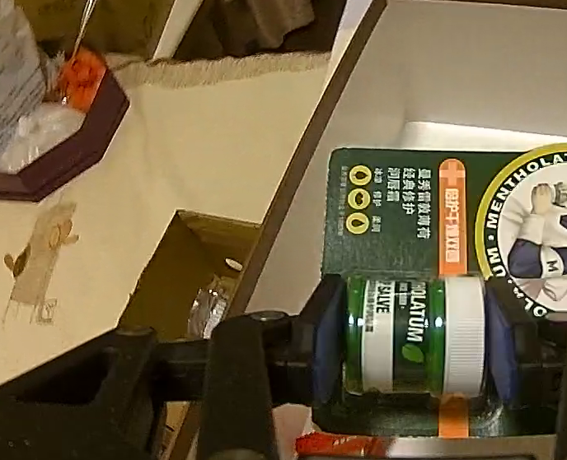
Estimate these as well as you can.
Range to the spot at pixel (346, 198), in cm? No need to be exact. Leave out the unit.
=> 16
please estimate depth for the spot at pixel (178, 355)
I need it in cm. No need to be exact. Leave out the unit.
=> 10
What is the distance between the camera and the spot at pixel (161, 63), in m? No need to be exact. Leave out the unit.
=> 1.03
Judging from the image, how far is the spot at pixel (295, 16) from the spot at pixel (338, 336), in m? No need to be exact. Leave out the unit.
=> 1.69
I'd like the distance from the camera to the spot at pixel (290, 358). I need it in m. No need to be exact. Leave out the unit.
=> 0.10
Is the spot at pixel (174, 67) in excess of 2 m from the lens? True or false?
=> False.
